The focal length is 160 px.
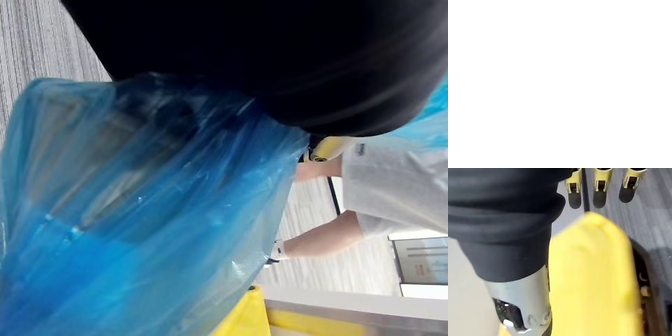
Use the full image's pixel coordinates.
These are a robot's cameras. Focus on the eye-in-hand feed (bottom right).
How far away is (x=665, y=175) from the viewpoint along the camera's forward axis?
652 millimetres

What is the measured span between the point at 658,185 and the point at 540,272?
80.4 centimetres

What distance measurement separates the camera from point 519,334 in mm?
79

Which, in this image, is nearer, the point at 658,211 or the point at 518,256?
the point at 518,256

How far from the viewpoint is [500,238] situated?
53mm

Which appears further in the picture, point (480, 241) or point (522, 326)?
point (522, 326)

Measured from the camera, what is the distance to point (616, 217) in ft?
2.580

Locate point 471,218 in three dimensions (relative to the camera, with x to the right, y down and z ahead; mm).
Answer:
(-27, -11, 52)

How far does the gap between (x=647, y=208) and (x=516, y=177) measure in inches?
30.14

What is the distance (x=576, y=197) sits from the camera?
0.159m

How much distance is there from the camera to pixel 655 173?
27.18 inches

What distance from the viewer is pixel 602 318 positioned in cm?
22.5

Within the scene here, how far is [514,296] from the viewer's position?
0.221 ft

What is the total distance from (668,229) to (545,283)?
2.219 feet

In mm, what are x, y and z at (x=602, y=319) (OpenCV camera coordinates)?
(59, 93, 225)

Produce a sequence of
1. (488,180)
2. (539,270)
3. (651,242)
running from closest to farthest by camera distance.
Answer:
(488,180), (539,270), (651,242)

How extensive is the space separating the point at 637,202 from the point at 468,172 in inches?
31.85
